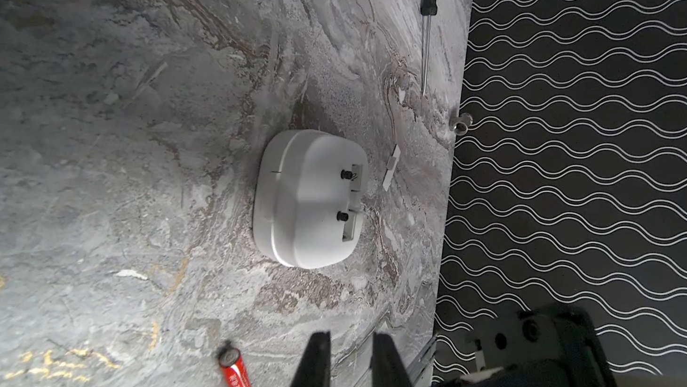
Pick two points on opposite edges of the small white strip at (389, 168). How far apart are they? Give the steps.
Real span ≈ 5.9 cm
Edges: (383, 189), (398, 145)
Apparent span = √((398 - 383)² + (189 - 145)²) = 46 px
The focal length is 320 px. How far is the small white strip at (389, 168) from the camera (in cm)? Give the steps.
Depth = focal length · real span / apparent span = 320 · 5.9 / 46 = 41.0 cm
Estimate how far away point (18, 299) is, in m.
0.121
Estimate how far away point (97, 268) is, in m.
0.141
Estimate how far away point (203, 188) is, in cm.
18.1
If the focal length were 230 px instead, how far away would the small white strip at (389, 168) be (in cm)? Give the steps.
Depth = focal length · real span / apparent span = 230 · 5.9 / 46 = 29.5 cm
